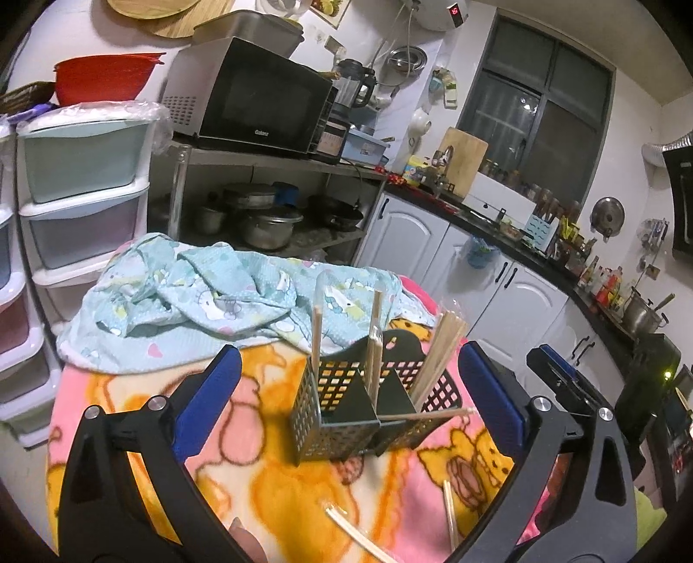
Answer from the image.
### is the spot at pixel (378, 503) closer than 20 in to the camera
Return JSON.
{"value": true}

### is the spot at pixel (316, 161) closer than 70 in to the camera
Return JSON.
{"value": true}

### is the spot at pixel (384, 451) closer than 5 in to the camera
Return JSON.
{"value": false}

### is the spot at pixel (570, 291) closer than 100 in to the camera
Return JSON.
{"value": true}

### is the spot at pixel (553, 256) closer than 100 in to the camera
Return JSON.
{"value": true}

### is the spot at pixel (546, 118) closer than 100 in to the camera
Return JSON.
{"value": true}

